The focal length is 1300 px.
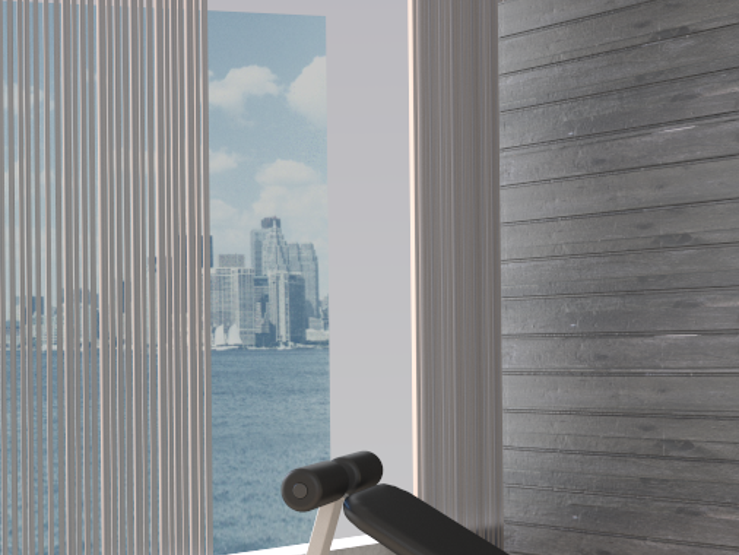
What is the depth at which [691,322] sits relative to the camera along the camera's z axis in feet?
12.6

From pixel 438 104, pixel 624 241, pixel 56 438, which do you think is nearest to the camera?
pixel 624 241

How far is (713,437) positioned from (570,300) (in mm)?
669

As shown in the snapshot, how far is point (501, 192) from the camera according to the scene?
4417mm

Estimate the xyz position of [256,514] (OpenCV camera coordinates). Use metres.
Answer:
(-2.93, 6.15, 33.28)

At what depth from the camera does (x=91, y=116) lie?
3876 millimetres

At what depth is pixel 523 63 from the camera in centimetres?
437

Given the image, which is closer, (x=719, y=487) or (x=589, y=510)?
(x=719, y=487)

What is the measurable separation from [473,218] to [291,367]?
1139 inches

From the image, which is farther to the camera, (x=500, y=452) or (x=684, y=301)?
(x=500, y=452)

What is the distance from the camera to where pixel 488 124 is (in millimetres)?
5093

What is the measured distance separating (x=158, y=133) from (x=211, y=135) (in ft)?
98.2

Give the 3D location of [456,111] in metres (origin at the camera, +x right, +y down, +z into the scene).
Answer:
(0.33, -0.63, 4.97)

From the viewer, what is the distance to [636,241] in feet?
13.2

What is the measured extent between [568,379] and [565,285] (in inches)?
11.9

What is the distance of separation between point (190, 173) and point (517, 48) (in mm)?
1181

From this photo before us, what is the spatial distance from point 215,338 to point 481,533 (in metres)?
28.7

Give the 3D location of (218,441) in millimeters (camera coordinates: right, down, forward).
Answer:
(-3897, 4239, 33192)

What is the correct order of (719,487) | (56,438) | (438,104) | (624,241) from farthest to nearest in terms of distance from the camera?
1. (56,438)
2. (438,104)
3. (624,241)
4. (719,487)

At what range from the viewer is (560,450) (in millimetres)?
4202

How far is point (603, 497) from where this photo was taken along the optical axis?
13.3 ft

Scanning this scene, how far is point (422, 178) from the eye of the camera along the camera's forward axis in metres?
4.83

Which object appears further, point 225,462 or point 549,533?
point 225,462
